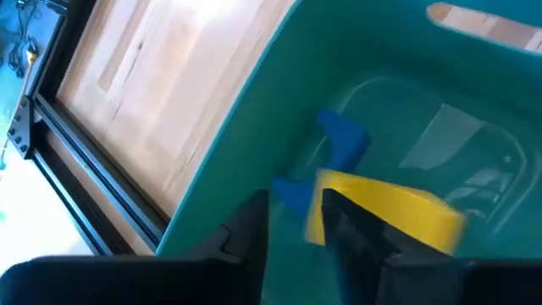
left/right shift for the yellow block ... 5cm right.
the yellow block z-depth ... 12cm.
